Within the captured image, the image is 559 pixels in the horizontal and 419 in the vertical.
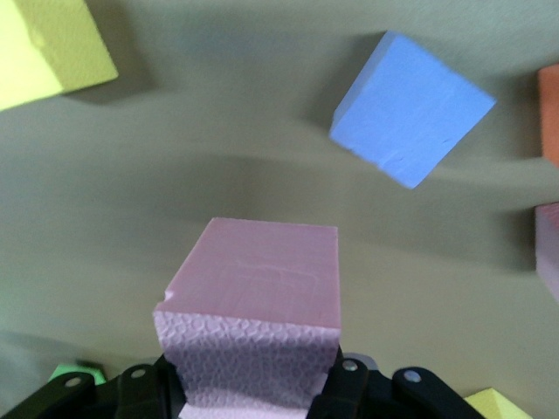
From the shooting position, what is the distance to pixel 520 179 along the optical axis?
0.769 ft

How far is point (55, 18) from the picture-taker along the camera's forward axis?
0.21 metres

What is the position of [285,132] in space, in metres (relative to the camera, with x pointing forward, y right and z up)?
(0.252, 0.003, 0.059)

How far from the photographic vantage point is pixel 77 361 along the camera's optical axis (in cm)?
48.4

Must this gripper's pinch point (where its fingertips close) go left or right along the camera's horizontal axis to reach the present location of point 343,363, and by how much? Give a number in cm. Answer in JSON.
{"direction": "right", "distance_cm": 3.2}

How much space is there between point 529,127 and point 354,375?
20.6 cm

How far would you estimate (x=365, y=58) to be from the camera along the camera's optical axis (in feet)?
0.71

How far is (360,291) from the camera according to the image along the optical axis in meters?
0.31

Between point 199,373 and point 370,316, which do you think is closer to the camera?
point 199,373

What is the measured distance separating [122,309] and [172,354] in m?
0.33

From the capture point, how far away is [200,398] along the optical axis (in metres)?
0.12

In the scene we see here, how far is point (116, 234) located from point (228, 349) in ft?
0.89

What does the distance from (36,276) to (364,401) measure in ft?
1.44

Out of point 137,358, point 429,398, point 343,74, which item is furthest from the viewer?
point 137,358

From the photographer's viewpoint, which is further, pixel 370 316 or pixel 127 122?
pixel 370 316

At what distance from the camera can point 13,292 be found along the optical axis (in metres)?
0.43

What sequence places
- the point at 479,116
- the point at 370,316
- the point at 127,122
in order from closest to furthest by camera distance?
the point at 479,116
the point at 127,122
the point at 370,316

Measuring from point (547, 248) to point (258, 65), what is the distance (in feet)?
0.79

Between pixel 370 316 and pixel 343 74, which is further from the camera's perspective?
pixel 370 316

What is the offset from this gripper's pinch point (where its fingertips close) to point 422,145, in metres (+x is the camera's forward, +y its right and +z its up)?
(0.017, 0.086, 0.095)

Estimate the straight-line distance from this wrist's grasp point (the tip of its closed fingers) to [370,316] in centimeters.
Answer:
19.5

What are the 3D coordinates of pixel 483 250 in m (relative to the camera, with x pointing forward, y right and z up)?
(0.267, 0.161, -0.031)

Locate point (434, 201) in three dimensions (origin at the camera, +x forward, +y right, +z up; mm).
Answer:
(256, 116, 7)

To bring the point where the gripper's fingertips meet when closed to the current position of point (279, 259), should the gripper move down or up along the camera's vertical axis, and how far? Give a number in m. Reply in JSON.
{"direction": "up", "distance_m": 0.040}

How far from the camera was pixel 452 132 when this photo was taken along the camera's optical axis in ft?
0.57

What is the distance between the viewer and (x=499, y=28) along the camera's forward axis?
0.640ft

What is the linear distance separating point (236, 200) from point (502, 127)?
0.665 ft
